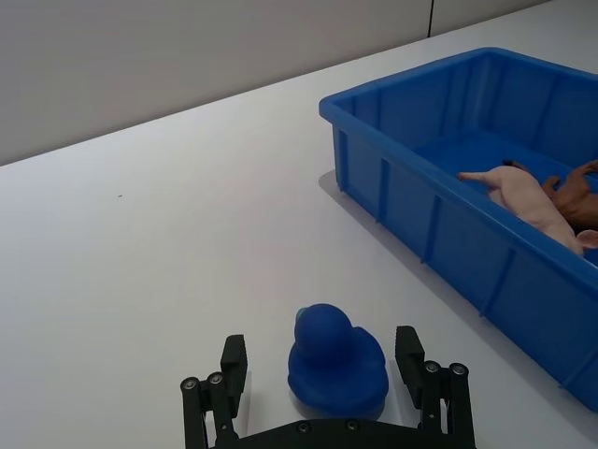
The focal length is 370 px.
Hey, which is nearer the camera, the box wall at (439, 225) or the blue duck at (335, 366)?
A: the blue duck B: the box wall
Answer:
A
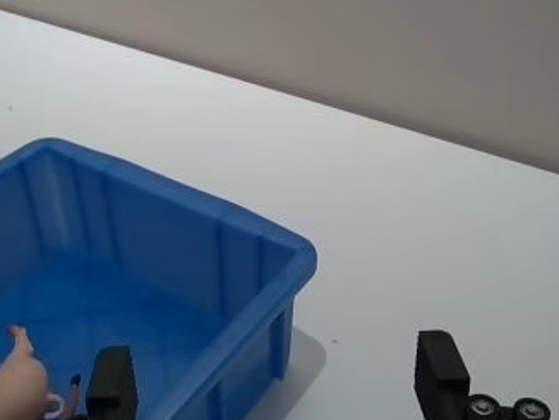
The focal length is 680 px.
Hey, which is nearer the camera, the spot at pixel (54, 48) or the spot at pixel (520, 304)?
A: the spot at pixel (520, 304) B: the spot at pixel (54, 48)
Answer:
A
